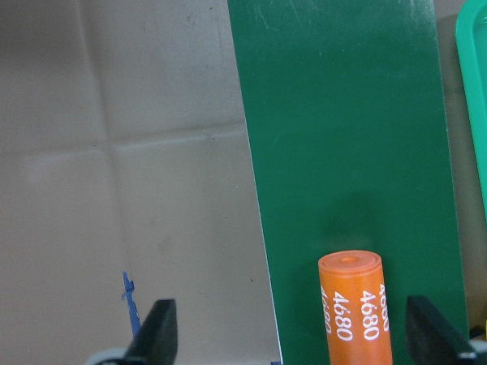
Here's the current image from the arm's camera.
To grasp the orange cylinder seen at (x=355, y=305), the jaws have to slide right.
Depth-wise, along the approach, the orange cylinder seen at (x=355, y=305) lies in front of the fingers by 3 in.
